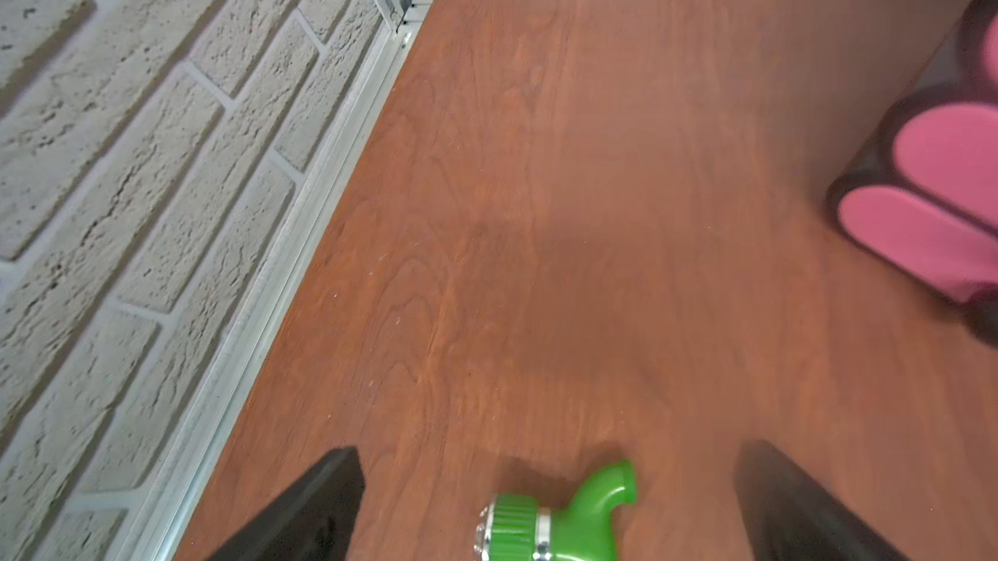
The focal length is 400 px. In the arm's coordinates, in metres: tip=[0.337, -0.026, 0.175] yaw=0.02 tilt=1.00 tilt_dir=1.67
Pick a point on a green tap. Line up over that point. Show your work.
Green tap: pixel (535, 540)
Going straight down, the gripper lands at: (586, 467)
Offset right in the image ≈ -0.025 m
Offset up in the image ≈ -0.030 m
Image right, in the arm's axes = (cos(yaw), sin(yaw)) = (cos(0.02), sin(0.02)) = (1.000, 0.020)
Image up, in the arm's axes = (-sin(yaw), cos(yaw)) = (-0.020, 1.000)
Move = offset right × image right + offset up × image up = -0.025 × (1.000, 0.020) + (-0.030) × (-0.020, 1.000) = (-0.024, -0.030) m
Target = tip + move = (0.337, -0.026) + (-0.024, -0.030) = (0.313, -0.056) m
Length of the move = √((-0.024)² + (-0.030)²) = 0.038 m
Already lined up (within 0.02 m)? 0.038 ≥ 0.02, so no
